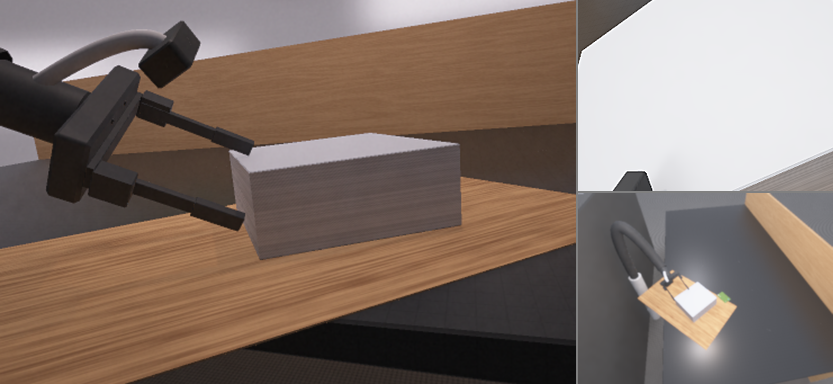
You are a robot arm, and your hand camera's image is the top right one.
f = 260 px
Say the depth of the box at pixel (724, 112). (Unit: cm) -> Estimated at 12 cm.
Which lies at a shorter distance from the camera: pixel (640, 140) or pixel (739, 97)? -> Pixel (739, 97), I think.
Pixel (704, 33) and pixel (718, 151): which is further from the camera? -> Pixel (704, 33), I'd say.
